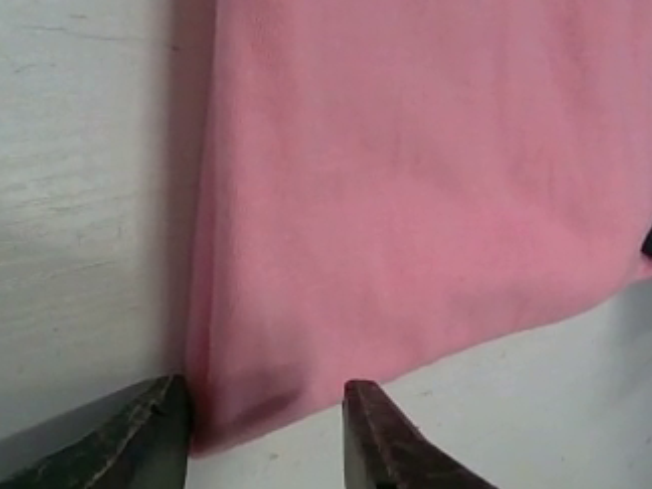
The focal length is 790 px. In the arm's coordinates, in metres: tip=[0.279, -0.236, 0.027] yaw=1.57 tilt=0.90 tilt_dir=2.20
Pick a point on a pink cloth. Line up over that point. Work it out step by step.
Pink cloth: at (485, 37)
Spot straight below the gripper: (251, 391)
Gap right in the image: about 0.067 m
Gap up in the image: about 0.060 m
Image right, in the arm's axes = (cos(yaw), sin(yaw)) = (cos(1.57), sin(1.57)) = (0.001, 1.000)
Image up, in the arm's axes = (-sin(yaw), cos(yaw)) = (-1.000, 0.001)
Move = gap right * image right + gap up * image up = 0.067 * (0.001, 1.000) + 0.060 * (-1.000, 0.001) = (-0.060, 0.067) m
New position = tip + move = (0.279, -0.236) + (-0.060, 0.067) = (0.219, -0.169) m
Length of the move = sqrt((-0.060)^2 + 0.067^2) = 0.090 m
Lined up already (within 0.02 m)? 0.090 >= 0.02, so no
